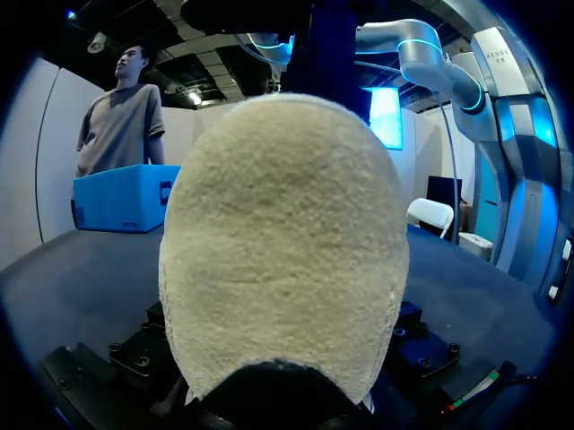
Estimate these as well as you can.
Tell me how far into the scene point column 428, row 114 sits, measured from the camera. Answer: approx. 99.7 inches
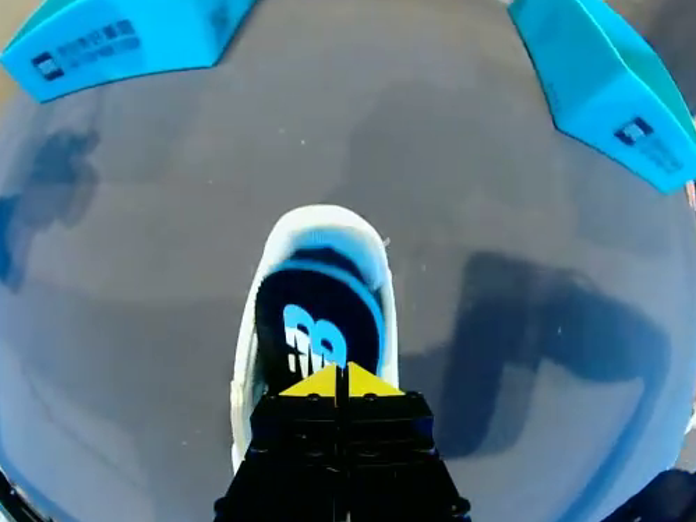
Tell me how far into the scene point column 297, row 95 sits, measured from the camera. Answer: approx. 9.5 inches
